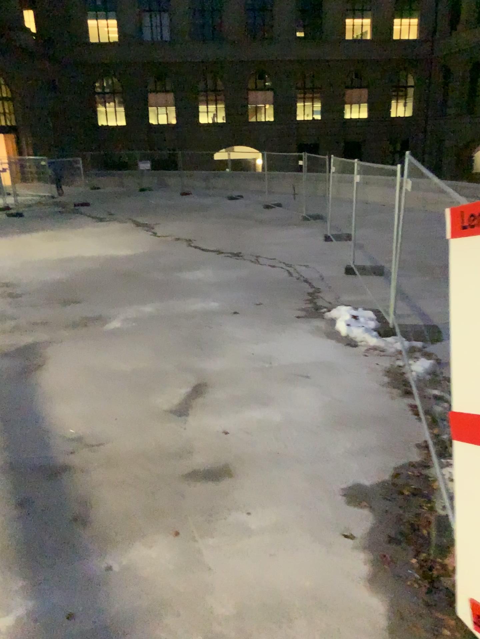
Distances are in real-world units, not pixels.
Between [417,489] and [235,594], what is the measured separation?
5.04 feet

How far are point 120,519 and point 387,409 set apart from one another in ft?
8.21

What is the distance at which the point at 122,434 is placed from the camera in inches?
177

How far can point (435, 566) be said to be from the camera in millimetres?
3062

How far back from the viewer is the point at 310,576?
10.0 feet

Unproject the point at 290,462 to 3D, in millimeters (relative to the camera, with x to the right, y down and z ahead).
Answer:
(392, 1149, 4094)

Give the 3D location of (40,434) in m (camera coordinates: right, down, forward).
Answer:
(-1.69, 1.03, 4.52)

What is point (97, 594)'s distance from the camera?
9.76 ft

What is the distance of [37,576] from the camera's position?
122 inches

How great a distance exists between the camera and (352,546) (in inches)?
128

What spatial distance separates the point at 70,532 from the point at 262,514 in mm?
1254

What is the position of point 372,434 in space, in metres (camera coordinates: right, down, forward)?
(1.10, 1.01, 4.40)

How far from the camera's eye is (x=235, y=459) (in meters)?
4.14

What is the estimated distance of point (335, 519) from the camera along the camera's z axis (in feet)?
11.4

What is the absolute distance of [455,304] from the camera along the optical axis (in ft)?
8.65

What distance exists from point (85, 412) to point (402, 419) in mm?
2839
